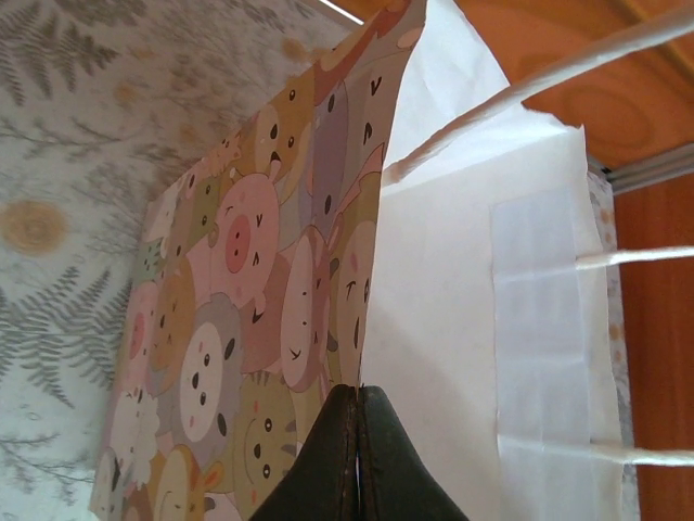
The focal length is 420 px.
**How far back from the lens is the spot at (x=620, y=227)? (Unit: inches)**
31.5 inches

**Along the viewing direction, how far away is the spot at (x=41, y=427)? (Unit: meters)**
0.281 meters

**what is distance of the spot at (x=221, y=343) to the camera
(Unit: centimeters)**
17.4 centimeters

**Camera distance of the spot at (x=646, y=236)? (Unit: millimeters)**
757 millimeters

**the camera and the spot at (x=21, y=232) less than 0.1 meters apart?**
no

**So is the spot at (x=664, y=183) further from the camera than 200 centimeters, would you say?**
no

